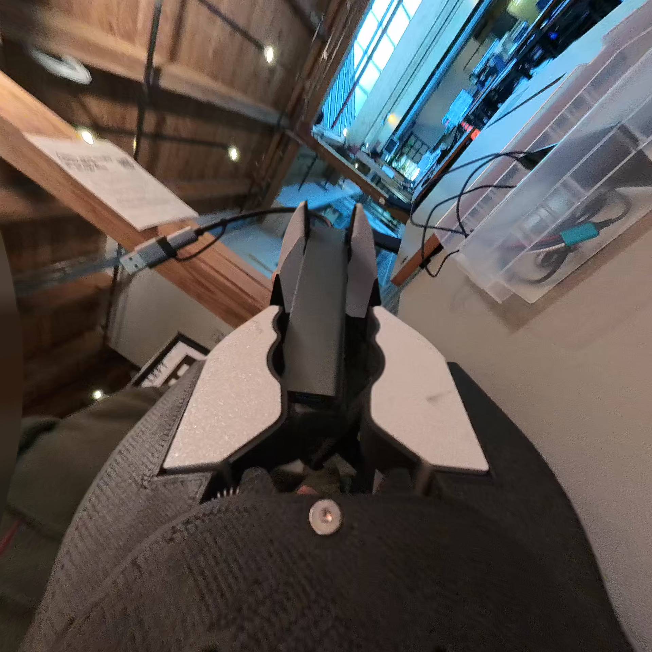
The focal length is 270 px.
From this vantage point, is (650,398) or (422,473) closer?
(422,473)

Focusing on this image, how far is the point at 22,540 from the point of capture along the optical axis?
25.4cm

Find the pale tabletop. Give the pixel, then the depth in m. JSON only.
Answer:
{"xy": [529, 388], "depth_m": 0.224}

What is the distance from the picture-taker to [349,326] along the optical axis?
0.811 feet

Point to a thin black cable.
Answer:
[151,254]

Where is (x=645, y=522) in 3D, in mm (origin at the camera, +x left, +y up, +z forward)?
(-146, -90, 124)

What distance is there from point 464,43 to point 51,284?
7.005 m

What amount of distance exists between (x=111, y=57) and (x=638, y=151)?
3144 millimetres

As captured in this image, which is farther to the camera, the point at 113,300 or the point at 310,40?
the point at 310,40

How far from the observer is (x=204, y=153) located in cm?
388.7

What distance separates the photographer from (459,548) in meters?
0.046

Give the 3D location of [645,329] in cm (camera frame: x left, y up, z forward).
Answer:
(-20.8, -0.3, 17.8)

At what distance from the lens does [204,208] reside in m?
4.579

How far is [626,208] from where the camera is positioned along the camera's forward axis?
0.779 feet

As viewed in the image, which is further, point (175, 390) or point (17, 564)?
point (17, 564)

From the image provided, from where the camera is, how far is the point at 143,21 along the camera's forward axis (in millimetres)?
2288

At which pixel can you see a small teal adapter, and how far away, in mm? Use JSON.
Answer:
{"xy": [578, 236], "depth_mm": 251}

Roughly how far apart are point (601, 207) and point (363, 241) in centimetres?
22.3

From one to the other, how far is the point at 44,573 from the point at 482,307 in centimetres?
53.0

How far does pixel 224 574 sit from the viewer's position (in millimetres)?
43
